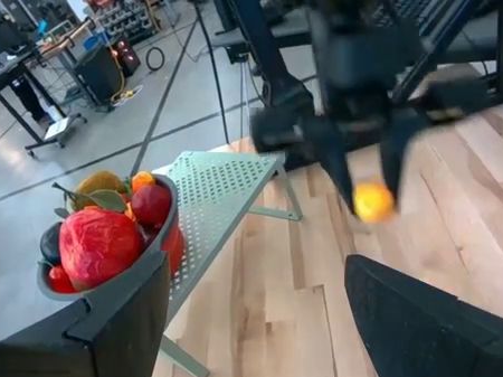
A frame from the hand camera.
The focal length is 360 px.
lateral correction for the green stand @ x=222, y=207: Left
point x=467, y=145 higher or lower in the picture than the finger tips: Higher
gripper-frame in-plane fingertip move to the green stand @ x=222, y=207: 0.6 in to the left, 4.8 in down
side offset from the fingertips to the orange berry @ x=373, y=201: 4.2 in to the right
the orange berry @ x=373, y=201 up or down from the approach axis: Down
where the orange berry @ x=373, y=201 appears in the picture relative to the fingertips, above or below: Above
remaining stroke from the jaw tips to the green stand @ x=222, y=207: 15.1 in
